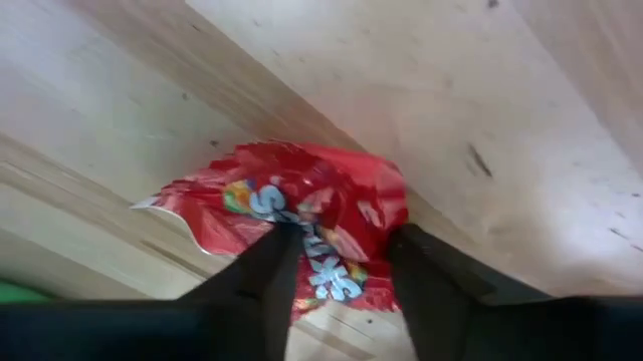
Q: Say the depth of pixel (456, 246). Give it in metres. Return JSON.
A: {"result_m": 0.091}
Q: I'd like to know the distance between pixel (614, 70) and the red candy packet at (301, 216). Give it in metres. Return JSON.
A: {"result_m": 0.071}
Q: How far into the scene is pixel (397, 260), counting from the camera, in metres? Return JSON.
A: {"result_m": 0.093}
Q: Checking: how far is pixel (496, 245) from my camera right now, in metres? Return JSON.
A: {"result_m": 0.089}
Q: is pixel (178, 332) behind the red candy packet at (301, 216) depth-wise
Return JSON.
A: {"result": false}
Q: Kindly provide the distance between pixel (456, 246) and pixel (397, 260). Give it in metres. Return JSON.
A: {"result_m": 0.017}
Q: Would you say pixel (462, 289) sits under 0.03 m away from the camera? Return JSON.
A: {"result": false}
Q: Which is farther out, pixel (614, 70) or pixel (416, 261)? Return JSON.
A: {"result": "pixel (416, 261)"}
